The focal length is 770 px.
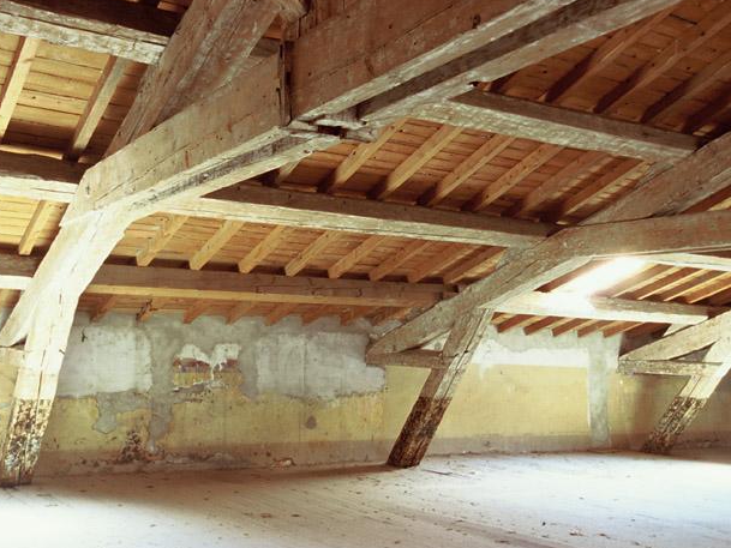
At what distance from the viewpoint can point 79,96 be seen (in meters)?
4.31

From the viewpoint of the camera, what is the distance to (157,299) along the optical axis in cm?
740

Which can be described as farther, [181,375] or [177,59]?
[181,375]

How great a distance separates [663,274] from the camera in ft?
28.7

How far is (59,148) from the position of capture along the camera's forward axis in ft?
15.6

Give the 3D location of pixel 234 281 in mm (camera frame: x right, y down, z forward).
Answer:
(-1208, 66, 7050)

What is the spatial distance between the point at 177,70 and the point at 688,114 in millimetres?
3790

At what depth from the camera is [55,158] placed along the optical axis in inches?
186

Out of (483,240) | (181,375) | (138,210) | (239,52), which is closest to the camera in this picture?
(239,52)

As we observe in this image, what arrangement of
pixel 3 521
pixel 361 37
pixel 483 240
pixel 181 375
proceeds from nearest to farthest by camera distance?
1. pixel 361 37
2. pixel 3 521
3. pixel 483 240
4. pixel 181 375

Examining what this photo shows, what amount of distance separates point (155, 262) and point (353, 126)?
14.9 ft

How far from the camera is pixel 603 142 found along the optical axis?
503cm

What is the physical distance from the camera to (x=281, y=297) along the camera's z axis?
7391 mm

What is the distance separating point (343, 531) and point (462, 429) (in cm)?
482

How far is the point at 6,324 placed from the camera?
6.56 m

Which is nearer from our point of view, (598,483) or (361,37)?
(361,37)

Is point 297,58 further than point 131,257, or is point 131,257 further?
point 131,257

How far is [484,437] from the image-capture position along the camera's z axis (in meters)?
9.75

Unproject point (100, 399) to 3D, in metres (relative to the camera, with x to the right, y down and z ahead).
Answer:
(-2.56, 1.22, 7.34)

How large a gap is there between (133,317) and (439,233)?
11.0 feet

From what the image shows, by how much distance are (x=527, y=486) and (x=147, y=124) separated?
16.7 ft

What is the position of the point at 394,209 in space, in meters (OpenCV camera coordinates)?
(0.22, -0.50, 5.97)

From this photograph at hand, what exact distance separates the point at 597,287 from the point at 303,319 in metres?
3.38
